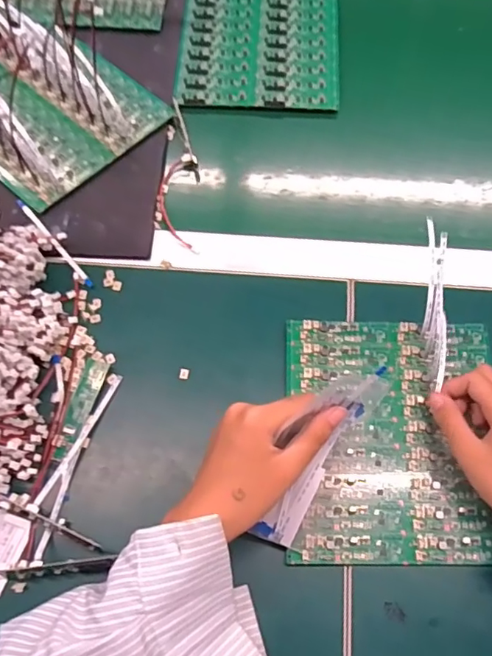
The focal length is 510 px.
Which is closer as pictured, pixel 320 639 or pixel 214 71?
pixel 320 639

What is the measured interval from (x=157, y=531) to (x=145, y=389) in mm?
147

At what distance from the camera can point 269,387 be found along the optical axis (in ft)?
1.38

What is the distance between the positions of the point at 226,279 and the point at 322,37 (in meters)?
0.32

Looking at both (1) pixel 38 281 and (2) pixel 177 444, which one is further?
(1) pixel 38 281

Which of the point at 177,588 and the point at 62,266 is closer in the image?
the point at 177,588

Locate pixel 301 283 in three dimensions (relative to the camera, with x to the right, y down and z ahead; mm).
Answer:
(51, -39, 464)

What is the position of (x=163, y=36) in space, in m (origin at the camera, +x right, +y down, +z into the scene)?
(-0.088, -0.317, 0.602)

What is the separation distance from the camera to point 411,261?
46.4 centimetres

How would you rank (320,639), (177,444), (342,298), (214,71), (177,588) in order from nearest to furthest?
(177,588)
(320,639)
(177,444)
(342,298)
(214,71)

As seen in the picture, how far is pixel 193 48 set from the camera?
0.59 metres

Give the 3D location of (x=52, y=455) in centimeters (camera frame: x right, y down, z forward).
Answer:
(-14.9, 9.9, 39.9)

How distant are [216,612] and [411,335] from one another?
26.5cm

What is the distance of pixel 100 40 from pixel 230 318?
36.5 centimetres

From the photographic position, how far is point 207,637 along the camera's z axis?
0.31 m

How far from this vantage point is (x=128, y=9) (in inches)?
24.11

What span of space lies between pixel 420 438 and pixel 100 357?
27.3 cm

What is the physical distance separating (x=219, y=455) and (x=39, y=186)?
12.78 inches

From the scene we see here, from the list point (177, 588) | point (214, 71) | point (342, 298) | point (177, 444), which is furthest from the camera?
point (214, 71)

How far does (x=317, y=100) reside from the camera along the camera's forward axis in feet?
1.81

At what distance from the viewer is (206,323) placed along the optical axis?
1.471ft

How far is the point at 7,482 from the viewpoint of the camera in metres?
0.39

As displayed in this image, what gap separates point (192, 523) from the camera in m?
0.30
